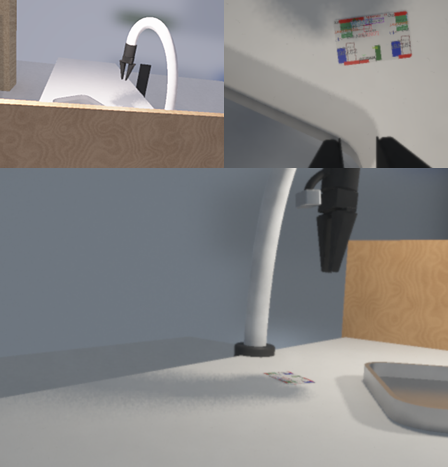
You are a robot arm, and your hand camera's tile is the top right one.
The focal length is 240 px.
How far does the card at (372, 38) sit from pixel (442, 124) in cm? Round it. 13 centimeters
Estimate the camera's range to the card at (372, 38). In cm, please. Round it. 28 centimeters
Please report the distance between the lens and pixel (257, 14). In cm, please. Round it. 27 centimeters
